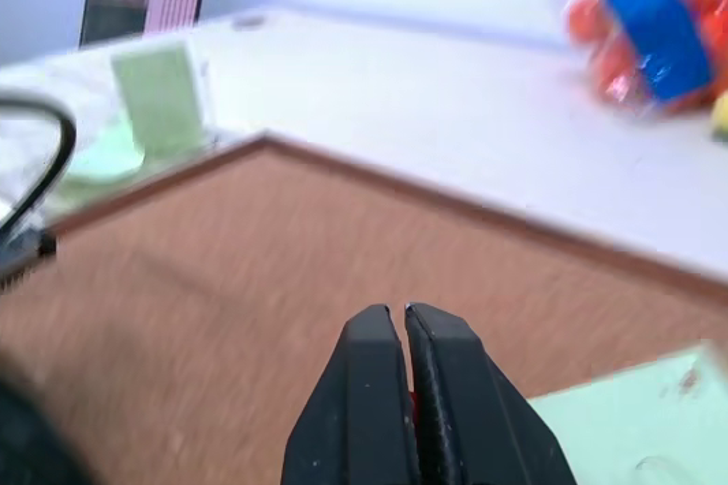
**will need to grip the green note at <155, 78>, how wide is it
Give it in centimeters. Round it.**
5

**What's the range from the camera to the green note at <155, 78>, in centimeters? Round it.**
34

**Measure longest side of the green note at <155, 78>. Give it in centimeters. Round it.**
7

